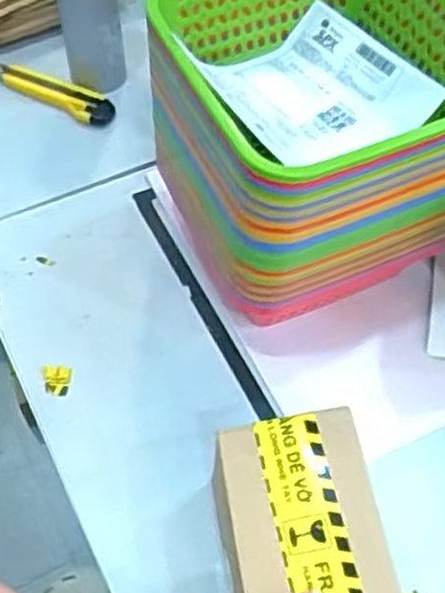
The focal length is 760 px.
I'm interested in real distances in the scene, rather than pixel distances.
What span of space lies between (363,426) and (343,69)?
1.015 feet

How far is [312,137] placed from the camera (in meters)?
0.605

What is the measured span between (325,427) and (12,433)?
3.458ft

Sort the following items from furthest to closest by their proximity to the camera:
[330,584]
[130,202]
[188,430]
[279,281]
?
1. [130,202]
2. [188,430]
3. [279,281]
4. [330,584]

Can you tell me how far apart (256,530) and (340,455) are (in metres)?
0.080

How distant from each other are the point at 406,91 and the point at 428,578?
39.1cm

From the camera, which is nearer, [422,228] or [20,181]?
[422,228]

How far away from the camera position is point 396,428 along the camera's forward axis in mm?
671

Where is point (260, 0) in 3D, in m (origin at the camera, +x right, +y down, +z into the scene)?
(0.032, -0.246, 0.629)

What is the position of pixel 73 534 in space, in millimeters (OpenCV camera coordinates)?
(-282, 450, 1422)

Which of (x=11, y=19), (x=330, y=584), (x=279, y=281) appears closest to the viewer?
(x=330, y=584)

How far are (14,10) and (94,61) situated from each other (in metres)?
0.120

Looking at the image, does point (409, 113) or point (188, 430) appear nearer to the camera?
point (409, 113)

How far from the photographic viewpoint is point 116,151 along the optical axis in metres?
0.826

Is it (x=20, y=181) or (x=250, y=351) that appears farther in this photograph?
(x=20, y=181)

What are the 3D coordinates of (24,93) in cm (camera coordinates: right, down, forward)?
(-22.7, -23.3, 87.2)

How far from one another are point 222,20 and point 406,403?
37.0 centimetres

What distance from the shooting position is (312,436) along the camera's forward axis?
21.36 inches

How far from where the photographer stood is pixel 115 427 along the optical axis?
25.96 inches

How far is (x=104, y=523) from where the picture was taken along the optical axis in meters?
0.612

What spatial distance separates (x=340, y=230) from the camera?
0.557 m

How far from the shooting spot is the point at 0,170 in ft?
2.676

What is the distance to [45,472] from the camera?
4.699ft
